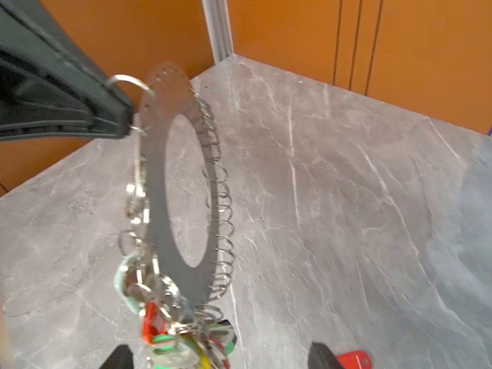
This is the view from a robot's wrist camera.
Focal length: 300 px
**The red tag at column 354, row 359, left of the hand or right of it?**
right

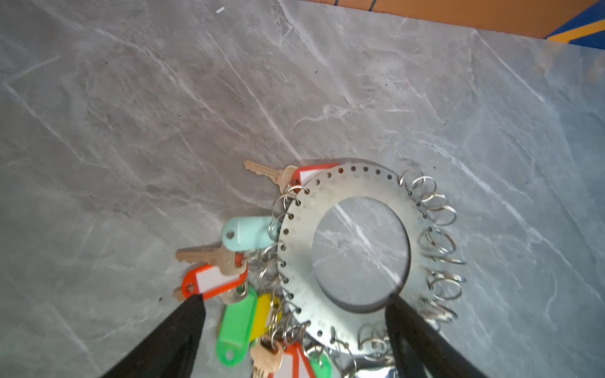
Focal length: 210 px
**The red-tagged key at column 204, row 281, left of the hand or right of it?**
left

